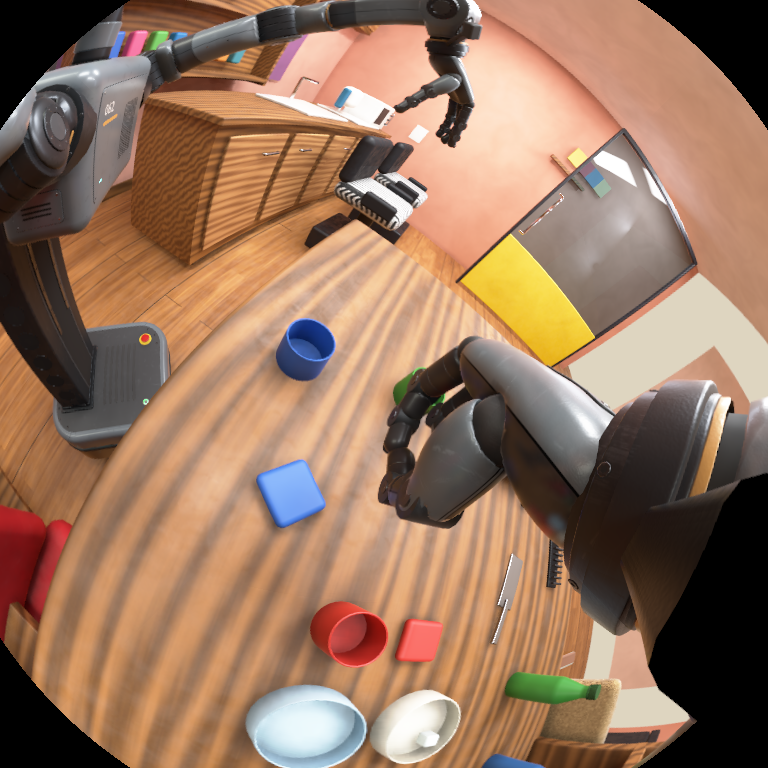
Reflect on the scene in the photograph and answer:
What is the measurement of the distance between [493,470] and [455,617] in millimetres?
449

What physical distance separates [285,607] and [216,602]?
82 millimetres

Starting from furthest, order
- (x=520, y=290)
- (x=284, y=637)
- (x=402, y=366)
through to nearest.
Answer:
(x=520, y=290) > (x=402, y=366) > (x=284, y=637)

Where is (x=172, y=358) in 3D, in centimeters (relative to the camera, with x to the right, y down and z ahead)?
(-91.3, -11.0, 95.2)

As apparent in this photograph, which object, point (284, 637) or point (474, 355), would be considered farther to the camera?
point (284, 637)

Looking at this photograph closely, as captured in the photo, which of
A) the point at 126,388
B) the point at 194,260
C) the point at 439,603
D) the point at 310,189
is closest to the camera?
the point at 439,603

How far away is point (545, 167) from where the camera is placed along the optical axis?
6.886 feet

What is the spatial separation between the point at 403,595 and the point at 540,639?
466 millimetres

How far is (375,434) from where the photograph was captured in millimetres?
435

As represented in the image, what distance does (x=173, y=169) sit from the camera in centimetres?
72.7

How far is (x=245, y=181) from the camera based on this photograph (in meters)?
1.018

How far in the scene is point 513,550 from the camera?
47.5 centimetres

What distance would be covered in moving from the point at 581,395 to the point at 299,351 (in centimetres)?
41.1

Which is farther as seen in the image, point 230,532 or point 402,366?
point 402,366

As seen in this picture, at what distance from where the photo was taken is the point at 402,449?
157mm

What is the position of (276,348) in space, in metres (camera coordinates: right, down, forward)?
(-0.167, -0.055, 0.407)

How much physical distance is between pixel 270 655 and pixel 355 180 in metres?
2.062

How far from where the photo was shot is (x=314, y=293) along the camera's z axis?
0.510 m

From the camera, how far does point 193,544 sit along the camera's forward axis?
8.70 inches

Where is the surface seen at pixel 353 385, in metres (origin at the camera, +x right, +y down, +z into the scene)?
(-0.051, 0.002, 0.458)

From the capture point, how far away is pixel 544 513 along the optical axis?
56 millimetres

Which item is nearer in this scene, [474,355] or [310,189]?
[474,355]

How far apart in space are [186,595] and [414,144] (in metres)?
3.765
